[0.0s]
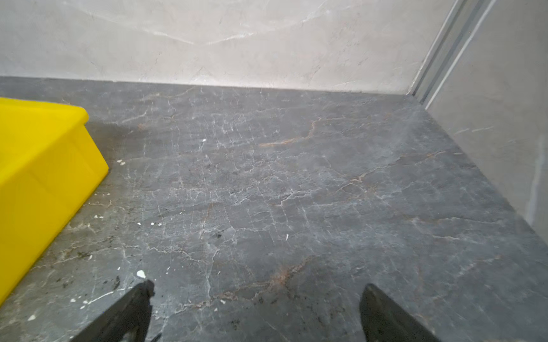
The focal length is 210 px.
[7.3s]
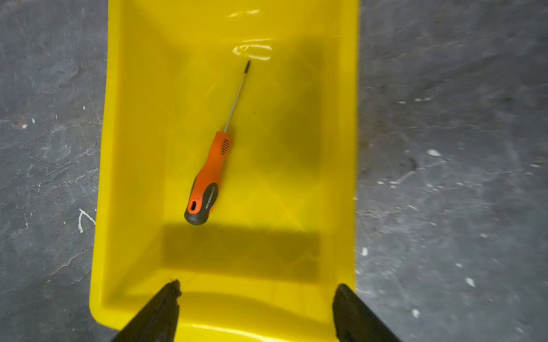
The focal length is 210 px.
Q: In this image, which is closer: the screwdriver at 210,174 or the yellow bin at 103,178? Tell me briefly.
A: Looks like the yellow bin.
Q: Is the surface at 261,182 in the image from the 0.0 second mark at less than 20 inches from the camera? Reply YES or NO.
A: YES
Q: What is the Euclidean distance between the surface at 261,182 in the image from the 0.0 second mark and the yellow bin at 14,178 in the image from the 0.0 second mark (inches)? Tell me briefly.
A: roughly 8.2 inches
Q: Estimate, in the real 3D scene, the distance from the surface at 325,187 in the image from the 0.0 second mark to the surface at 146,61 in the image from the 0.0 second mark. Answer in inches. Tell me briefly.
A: Looks like 16.3 inches.
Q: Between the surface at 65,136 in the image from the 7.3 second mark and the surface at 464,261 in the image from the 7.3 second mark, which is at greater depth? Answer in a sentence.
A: The surface at 65,136 in the image from the 7.3 second mark, it's more distant.
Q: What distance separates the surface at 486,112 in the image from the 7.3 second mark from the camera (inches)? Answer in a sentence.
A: It's 7.7 inches away.
